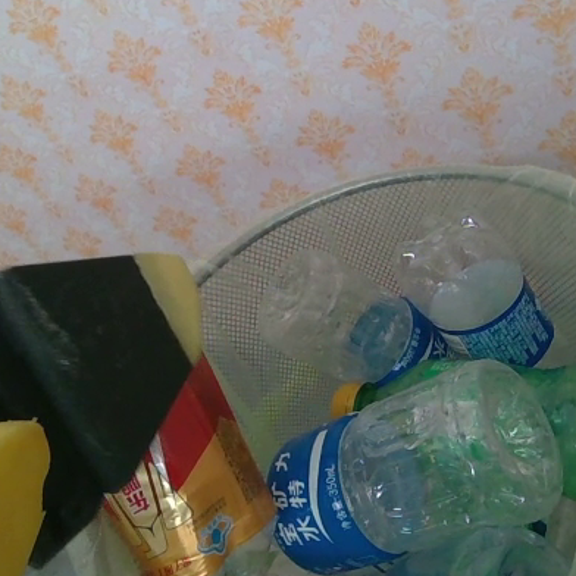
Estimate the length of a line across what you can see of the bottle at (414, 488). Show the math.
Actual size ≈ 5.6 cm
Opposite edges: (391, 397), (430, 546)
Apparent size = √((430 - 391)² + (546 - 397)²) = 154 px
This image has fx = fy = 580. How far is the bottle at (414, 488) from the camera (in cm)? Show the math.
Distance from the camera = focal length · actual size / apparent size = 580 · 5.6 / 154 = 21.1 cm
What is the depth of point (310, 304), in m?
0.34
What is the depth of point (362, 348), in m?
0.34
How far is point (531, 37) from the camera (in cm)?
45.1
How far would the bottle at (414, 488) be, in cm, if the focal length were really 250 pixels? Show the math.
Distance from the camera = focal length · actual size / apparent size = 250 · 5.6 / 154 = 9.1 cm
